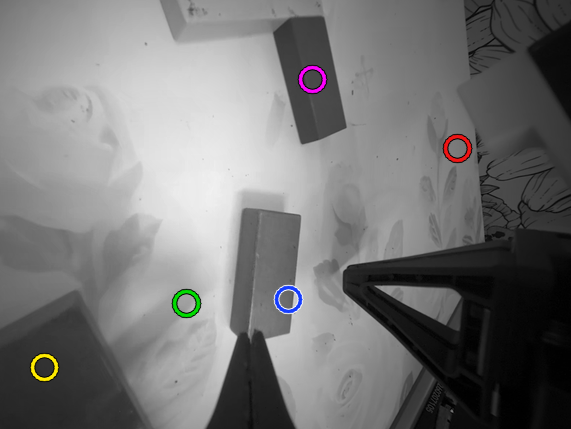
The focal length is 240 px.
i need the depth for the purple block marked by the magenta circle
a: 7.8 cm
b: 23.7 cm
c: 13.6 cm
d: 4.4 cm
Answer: c
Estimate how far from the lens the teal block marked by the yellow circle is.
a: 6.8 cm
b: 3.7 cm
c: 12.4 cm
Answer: a
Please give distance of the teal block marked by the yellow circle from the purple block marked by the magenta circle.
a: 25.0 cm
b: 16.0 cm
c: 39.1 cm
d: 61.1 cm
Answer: b
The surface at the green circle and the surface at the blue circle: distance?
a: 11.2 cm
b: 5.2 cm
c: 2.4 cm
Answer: b
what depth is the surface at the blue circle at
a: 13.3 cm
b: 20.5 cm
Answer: a
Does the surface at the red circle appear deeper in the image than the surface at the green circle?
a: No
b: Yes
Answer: b
